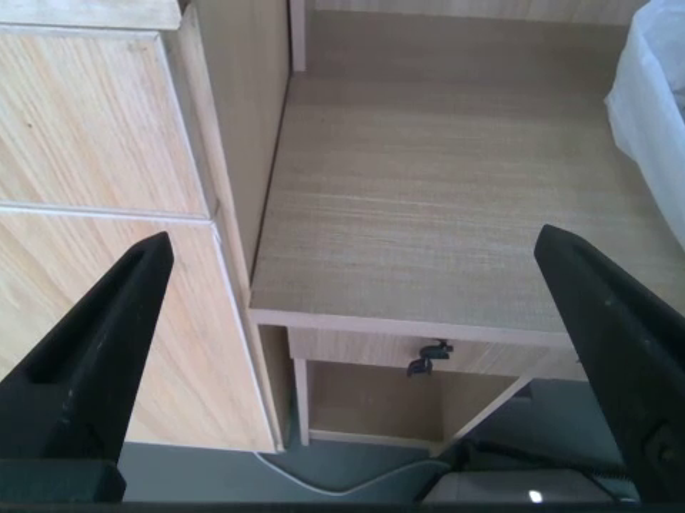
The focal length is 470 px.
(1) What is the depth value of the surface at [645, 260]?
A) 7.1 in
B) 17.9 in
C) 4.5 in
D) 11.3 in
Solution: B
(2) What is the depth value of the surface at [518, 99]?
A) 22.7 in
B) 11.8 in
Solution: A
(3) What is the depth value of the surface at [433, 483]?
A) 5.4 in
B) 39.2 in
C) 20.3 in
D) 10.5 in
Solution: B
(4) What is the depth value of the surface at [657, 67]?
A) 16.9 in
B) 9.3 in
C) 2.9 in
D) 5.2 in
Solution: A
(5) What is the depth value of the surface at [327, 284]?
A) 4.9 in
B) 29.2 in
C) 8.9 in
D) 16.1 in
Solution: D
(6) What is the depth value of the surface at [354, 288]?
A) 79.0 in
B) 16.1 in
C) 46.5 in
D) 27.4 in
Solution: B
